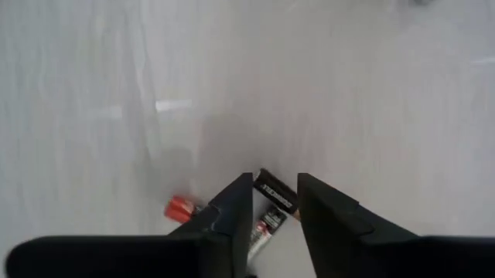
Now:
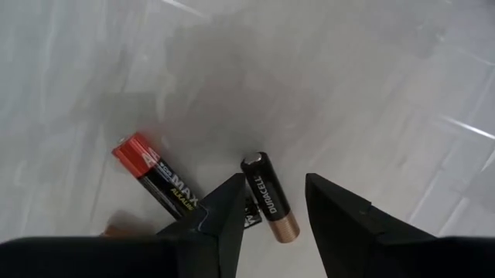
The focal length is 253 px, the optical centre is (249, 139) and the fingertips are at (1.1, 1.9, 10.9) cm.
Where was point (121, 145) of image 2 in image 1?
[167, 205]
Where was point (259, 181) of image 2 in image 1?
[266, 188]
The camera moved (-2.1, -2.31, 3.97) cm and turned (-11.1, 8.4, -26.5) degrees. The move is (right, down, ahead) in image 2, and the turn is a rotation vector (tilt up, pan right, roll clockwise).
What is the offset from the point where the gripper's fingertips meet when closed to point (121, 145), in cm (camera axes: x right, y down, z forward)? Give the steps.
Match in image 1: (167, 205)
Lens distortion: small
Without the rotation = (167, 205) rotated by (11.1, -8.4, 26.5) degrees = (115, 105)
Parallax in y = 105 - 145 = -40 px
Pixels from centre = 105 - 139 = -34 px
Depth = (focal length × move down - pixels from centre × move ahead) / parallax = (253 × (-2.31) - (-34) × 3.97) / (-40) = (-584.43 - (-134.98)) / (-40) = -449.45 / (-40) = 11.2 cm
Right of the camera = (x - centre x) × depth / focal length = (121 - 249) × 11.2 / 253 = -5.7 cm
Down from the camera = (y - centre y) × depth / focal length = (145 - 139) × 11.2 / 253 = 0.3 cm
From the fingertips = (right, down, depth) - fingertips = (-5.7, 0.3, 11.2) - (1.1, 1.9, 10.9) = (-6.8, -1.6, 0.3) cm
Is that point where the fingertips would close? no
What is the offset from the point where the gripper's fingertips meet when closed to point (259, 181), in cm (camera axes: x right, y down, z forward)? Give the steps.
Match in image 1: (266, 188)
Lens distortion: small
Without the rotation = (266, 188) rotated by (11.1, -8.4, 26.5) degrees = (218, 134)
Parallax in y = 134 - 181 = -47 px
Pixels from centre = 134 - 139 = -5 px
Depth = (focal length × move down - pixels from centre × move ahead) / parallax = (253 × (-2.31) - (-5) × 3.97) / (-47) = (-584.43 - (-19.85)) / (-47) = -564.58 / (-47) = 12.0 cm
Right of the camera = (x - centre x) × depth / focal length = (259 - 249) × 12.0 / 253 = 0.5 cm
Down from the camera = (y - centre y) × depth / focal length = (181 - 139) × 12.0 / 253 = 2.0 cm
From the fingertips = (right, down, depth) - fingertips = (0.5, 2.0, 12.0) - (1.1, 1.9, 10.9) = (-0.6, 0.1, 1.1) cm
Is that point where the fingertips would close? maybe
